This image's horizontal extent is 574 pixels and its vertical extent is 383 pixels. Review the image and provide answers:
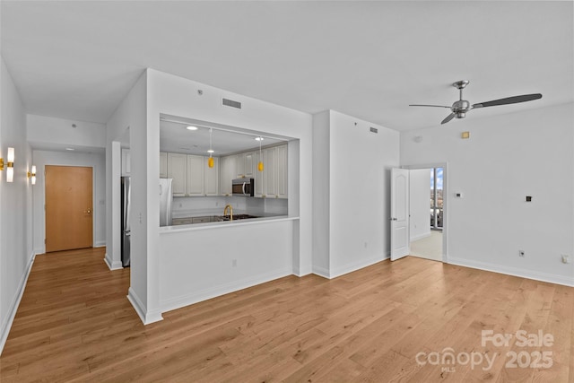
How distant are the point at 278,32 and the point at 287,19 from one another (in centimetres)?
20

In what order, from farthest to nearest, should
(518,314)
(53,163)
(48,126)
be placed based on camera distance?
(53,163)
(48,126)
(518,314)

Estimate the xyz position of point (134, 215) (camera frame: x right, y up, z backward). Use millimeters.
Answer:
(-2012, -319, -3572)

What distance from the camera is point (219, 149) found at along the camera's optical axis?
7000mm

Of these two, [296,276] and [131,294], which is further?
[296,276]

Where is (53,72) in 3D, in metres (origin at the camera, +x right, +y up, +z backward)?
(-2.77, 1.41, -3.21)

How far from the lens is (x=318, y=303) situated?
365 centimetres

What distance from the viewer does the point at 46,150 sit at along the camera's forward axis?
629cm

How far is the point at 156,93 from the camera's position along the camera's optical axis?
3148 millimetres

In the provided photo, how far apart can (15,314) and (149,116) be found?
2.91 m

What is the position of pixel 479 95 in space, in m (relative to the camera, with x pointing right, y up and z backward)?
(2.74, 1.37, -3.87)

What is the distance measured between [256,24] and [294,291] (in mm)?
3449

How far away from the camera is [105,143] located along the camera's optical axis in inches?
227

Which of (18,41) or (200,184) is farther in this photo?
(200,184)

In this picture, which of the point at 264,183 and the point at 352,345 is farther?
the point at 264,183

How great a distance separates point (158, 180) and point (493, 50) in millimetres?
3805

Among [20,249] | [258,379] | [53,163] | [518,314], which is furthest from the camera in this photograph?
[53,163]

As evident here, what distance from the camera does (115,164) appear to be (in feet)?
16.9

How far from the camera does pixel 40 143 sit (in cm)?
524

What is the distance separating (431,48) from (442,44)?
100 mm

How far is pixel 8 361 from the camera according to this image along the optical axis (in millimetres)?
2434

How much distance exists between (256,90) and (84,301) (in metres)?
3.71

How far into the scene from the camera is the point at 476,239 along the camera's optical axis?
5.30 m
